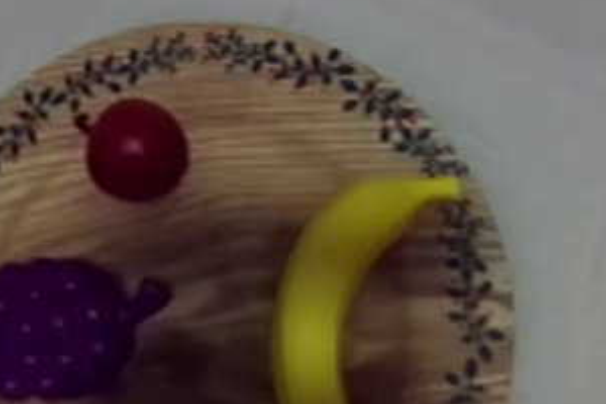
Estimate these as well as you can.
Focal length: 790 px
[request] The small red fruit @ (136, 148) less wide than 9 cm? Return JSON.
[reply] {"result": true}
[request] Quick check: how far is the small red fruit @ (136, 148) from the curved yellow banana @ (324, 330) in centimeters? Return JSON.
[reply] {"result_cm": 11.4}
